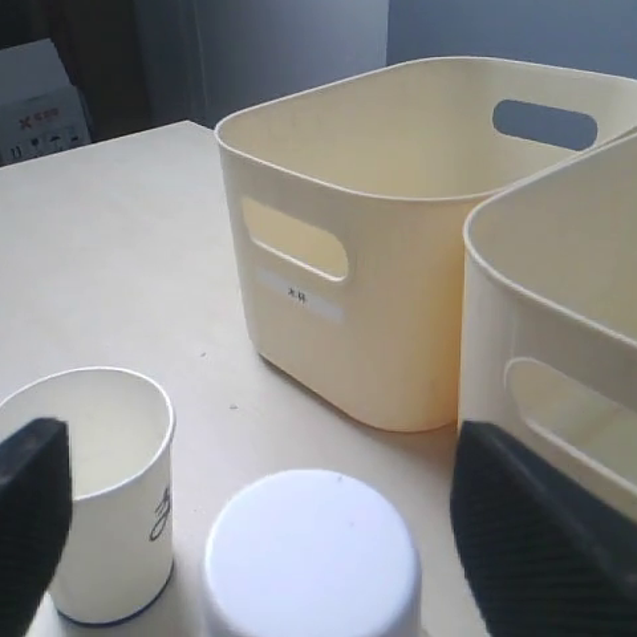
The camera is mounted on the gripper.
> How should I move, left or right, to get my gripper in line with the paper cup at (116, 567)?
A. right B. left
B
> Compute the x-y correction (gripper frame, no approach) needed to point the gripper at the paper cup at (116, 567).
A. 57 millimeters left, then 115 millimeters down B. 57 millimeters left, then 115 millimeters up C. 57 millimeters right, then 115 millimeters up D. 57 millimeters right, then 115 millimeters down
A
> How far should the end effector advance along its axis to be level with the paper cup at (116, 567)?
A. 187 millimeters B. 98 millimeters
B
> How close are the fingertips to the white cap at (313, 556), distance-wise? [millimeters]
18 millimeters
